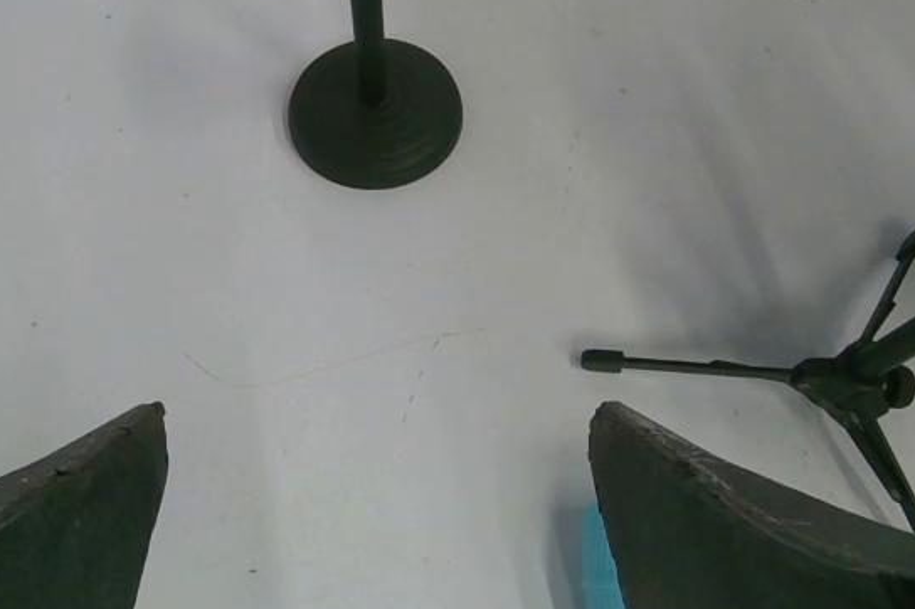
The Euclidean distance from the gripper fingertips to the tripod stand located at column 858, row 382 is 29.2 cm.
